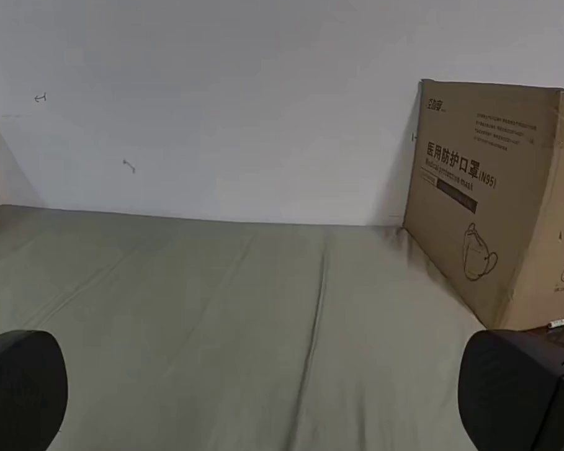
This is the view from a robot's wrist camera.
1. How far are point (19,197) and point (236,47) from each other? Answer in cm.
roughly 95.7 cm
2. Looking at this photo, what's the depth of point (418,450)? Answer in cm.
roughly 40.9 cm
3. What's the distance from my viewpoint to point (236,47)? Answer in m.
roughly 0.936 m
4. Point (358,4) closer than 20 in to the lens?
no
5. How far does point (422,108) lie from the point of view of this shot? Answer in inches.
roughly 40.5 in
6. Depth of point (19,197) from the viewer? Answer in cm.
roughly 106.2 cm
